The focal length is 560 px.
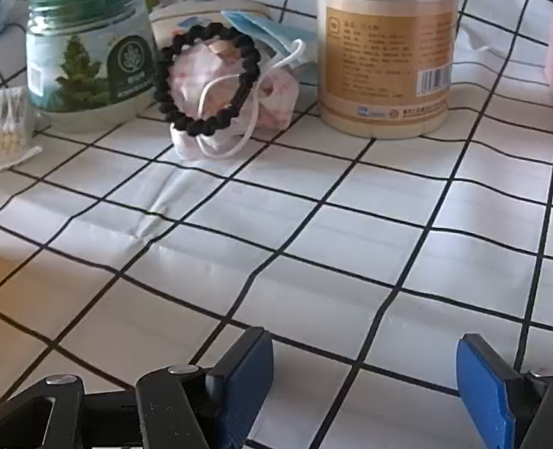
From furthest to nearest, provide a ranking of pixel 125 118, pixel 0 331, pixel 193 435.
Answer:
pixel 125 118 → pixel 0 331 → pixel 193 435

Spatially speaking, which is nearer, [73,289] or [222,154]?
[73,289]

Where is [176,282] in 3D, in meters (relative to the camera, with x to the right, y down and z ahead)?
(-0.037, 0.021, 0.205)

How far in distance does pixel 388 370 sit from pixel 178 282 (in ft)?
0.276

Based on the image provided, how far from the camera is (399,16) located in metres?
0.253

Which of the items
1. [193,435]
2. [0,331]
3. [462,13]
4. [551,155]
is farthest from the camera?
[462,13]

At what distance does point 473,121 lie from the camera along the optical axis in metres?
0.297

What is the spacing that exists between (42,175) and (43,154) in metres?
0.027

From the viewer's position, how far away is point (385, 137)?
0.946ft

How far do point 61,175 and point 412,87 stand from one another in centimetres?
18.8

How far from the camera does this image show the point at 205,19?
364 millimetres

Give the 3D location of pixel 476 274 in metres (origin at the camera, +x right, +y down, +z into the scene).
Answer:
(0.074, 0.019, 0.199)

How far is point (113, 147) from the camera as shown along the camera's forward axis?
0.302m

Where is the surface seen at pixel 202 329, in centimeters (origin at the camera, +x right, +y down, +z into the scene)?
(-2.6, 3.5, 18.6)

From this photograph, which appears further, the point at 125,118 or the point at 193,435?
the point at 125,118

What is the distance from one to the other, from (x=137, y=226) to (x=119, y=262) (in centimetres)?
2.5

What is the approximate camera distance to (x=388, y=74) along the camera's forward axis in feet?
0.880

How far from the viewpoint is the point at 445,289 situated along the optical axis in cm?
19.4

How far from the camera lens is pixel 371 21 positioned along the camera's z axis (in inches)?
10.09

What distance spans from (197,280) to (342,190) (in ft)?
0.274

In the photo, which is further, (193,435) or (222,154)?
(222,154)

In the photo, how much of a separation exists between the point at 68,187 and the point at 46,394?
19.6 centimetres

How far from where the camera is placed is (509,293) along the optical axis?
190mm
